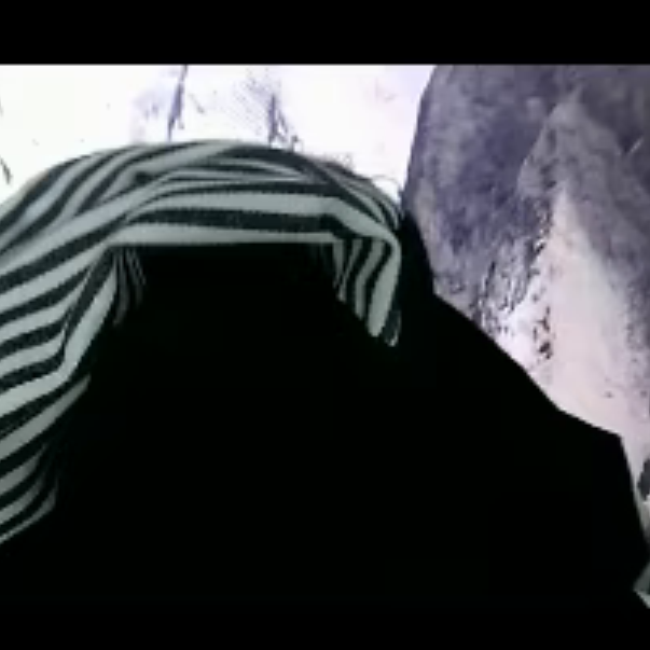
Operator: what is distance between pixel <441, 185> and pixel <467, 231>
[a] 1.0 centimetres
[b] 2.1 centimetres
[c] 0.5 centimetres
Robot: [b]
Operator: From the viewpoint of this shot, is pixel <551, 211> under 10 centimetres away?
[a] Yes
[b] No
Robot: [b]
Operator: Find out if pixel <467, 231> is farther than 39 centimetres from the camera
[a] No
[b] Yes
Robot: [a]
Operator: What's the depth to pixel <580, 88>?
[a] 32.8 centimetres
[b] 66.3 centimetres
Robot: [a]
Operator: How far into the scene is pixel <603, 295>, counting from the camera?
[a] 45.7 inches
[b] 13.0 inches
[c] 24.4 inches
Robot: [b]
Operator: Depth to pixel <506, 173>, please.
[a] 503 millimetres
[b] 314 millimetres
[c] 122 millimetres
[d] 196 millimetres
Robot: [b]
